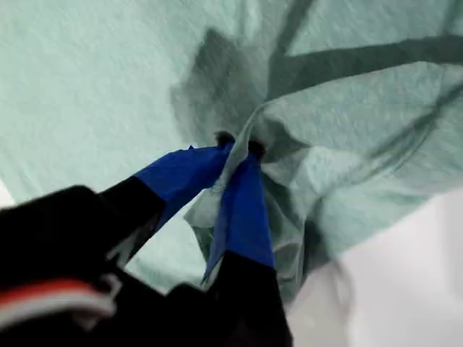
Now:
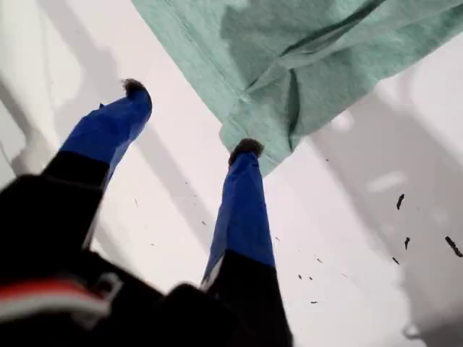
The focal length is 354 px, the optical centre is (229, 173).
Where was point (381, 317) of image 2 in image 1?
out of view
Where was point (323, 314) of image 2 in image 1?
out of view
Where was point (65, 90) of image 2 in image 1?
out of view
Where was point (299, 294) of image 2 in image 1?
out of view
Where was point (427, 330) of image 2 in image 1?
out of view
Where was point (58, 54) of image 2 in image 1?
out of view
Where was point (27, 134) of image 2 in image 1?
out of view
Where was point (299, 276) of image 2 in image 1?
out of view
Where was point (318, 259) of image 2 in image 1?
out of view
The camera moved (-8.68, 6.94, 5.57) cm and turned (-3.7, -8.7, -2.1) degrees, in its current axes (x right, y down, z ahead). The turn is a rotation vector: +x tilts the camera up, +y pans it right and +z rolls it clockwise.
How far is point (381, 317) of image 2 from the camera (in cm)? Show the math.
In image 1: out of view, so can't triangulate
Depth by eye ~ 27.1 cm
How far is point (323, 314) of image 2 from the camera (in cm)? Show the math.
In image 1: out of view, so can't triangulate
Depth by eye ~ 29.9 cm
